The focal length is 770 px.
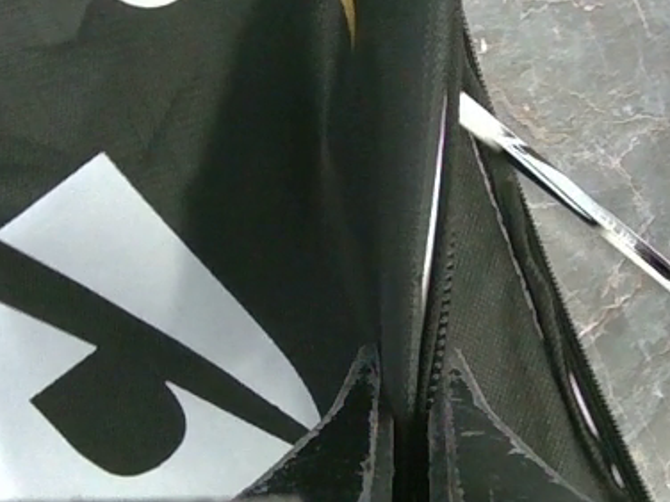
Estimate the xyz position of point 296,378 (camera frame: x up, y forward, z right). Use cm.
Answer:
(-3.2, 19.7, -0.9)

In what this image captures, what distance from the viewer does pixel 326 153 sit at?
0.199m

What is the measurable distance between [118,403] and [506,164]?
12.6cm

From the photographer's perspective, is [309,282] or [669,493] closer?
[309,282]

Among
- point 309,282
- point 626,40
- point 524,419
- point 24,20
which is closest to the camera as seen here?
point 24,20

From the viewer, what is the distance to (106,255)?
0.184 metres

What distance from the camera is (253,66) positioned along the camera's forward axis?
0.644 ft

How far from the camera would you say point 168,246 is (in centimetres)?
18.9

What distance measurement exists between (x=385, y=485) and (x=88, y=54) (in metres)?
0.135

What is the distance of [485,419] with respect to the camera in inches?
4.06

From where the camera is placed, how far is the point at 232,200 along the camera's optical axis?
19.4cm

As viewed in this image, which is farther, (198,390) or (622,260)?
(622,260)

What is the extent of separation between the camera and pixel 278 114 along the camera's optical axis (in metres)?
0.198

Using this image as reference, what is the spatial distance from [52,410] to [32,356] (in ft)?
0.041

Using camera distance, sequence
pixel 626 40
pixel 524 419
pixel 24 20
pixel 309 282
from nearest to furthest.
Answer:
pixel 24 20, pixel 309 282, pixel 524 419, pixel 626 40

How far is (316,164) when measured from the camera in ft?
0.658

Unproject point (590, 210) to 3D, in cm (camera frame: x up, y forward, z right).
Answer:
(1.3, 24.1, 8.2)

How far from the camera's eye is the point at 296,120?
0.654ft

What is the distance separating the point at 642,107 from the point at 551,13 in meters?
0.047

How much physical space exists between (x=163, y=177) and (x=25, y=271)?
37mm

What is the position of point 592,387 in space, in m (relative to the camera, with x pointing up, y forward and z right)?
(-0.044, 0.239, 0.083)

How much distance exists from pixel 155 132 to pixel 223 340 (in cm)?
5.2

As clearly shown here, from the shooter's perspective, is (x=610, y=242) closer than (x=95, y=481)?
No
